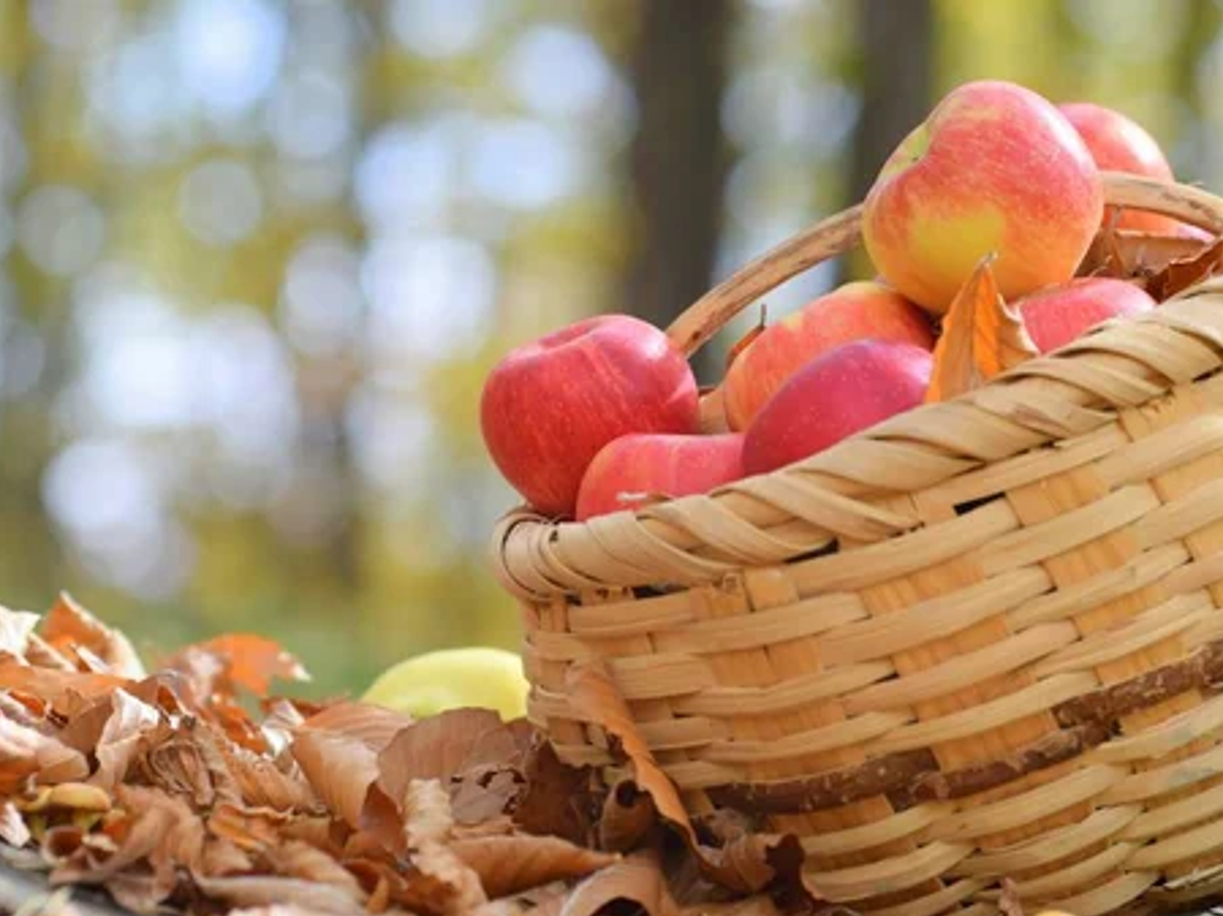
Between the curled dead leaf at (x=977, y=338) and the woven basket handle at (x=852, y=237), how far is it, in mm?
184 mm.
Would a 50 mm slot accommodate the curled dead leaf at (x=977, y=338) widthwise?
Yes.
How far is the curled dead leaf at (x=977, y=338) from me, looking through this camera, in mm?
825 mm.
